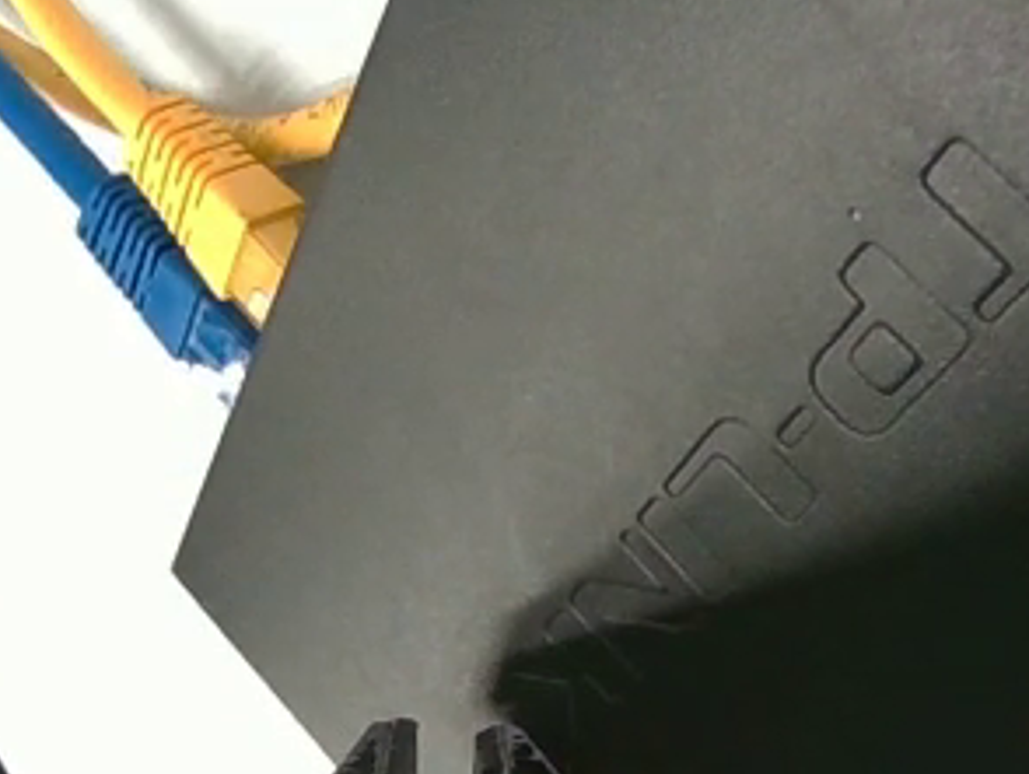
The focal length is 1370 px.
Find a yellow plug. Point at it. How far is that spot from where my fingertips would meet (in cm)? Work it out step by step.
Where the fingertips would meet: at (450, 743), depth ≈ 14.9 cm
Yellow plug: at (229, 211), depth ≈ 15.8 cm
Ahead = object depth - fingertip depth = 15.8 - 14.9 = 0.9 cm
Right of the fingertips ≈ -2.6 cm
Down from the fingertips ≈ -6.0 cm
Distance = sqrt(ahead^2 + right^2 + down^2) = sqrt(0.9^2 + (-2.6)^2 + (-6.0)^2) = 6.6 cm
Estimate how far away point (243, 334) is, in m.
0.166
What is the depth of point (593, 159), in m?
0.110
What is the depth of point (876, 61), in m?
0.091
